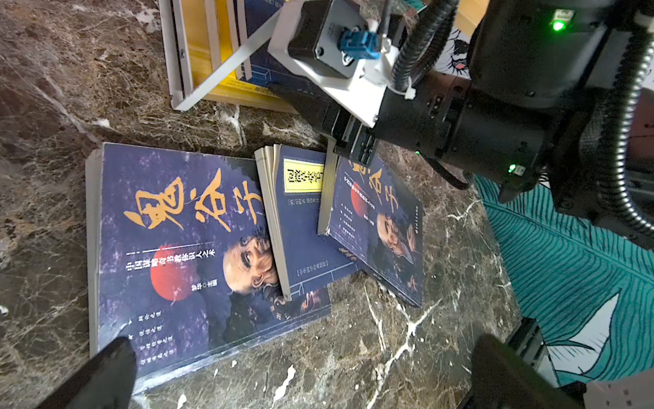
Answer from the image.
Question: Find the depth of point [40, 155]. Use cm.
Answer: 21.2 centimeters

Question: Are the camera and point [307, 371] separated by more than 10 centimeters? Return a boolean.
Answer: true

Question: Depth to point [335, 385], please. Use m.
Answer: 0.360 meters

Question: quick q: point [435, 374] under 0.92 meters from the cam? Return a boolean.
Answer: true

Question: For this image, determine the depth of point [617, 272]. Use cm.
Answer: 73.9 centimeters

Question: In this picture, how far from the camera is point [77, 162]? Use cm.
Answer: 22.8 centimeters

